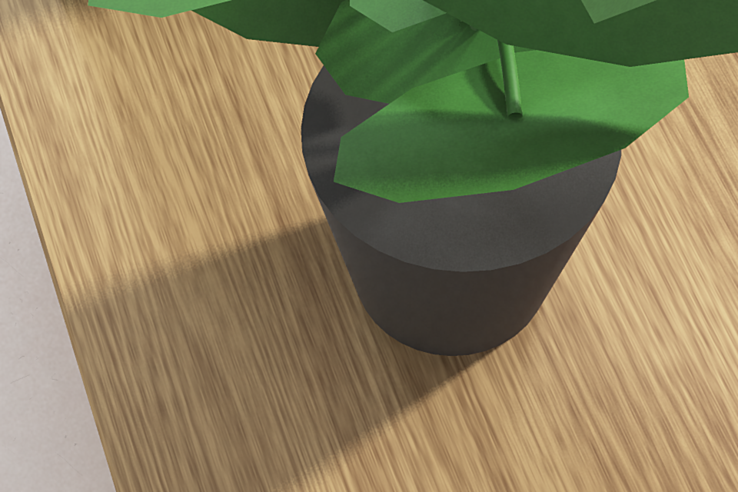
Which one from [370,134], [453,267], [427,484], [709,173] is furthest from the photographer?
[709,173]

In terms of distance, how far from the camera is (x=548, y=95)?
1.390ft

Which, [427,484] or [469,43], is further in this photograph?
[427,484]

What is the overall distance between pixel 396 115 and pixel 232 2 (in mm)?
145

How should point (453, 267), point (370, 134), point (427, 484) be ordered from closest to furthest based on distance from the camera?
point (370, 134)
point (453, 267)
point (427, 484)

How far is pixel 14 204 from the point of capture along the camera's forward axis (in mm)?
1422

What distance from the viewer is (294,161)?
72.5 cm

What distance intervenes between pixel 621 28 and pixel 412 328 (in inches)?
10.53

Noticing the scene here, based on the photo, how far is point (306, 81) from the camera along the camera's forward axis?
74.6 cm

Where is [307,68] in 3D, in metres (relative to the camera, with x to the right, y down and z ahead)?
(-0.028, -0.081, 0.750)

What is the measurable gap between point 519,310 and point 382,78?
148mm

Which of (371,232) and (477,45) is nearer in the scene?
(477,45)

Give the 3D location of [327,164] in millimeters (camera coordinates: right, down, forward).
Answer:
(-15, -30, 598)

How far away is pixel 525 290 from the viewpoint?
61.6 centimetres

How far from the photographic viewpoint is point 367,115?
60.8 centimetres

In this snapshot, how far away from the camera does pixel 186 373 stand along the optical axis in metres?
0.675

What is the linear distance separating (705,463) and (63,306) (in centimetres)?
27.4

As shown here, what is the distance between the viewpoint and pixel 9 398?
1.332m

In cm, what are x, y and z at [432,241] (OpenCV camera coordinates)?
(2.3, -0.2, 58.2)

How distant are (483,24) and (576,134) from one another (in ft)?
0.121

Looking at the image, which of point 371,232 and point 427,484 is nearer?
point 371,232

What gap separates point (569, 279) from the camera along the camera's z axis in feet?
2.281

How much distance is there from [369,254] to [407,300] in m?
0.035
